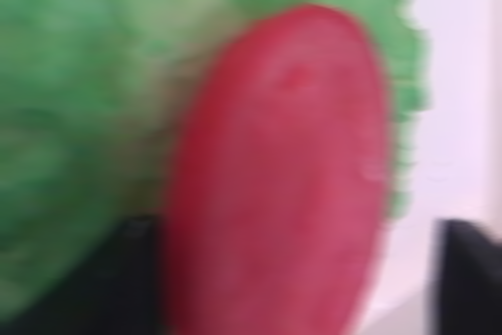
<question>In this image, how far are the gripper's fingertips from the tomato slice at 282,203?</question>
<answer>10 mm</answer>
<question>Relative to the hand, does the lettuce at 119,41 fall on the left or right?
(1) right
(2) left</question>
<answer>(2) left</answer>
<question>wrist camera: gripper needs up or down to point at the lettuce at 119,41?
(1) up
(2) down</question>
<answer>(1) up</answer>
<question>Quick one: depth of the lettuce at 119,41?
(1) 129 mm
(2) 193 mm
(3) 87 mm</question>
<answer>(1) 129 mm</answer>
